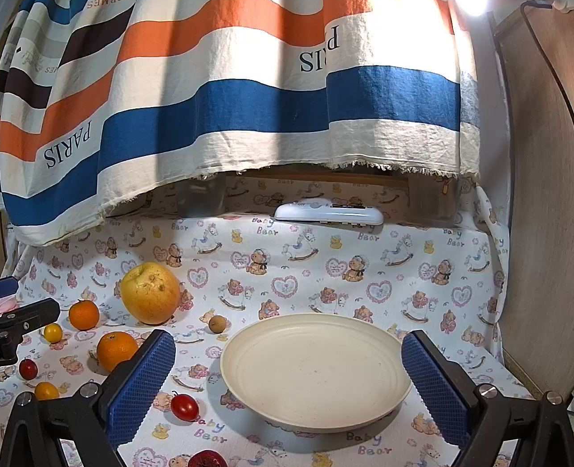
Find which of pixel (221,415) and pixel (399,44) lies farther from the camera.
pixel (399,44)
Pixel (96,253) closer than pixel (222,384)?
No.
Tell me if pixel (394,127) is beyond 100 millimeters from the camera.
Yes.
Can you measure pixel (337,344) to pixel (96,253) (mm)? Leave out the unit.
423
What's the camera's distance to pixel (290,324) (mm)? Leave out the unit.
334
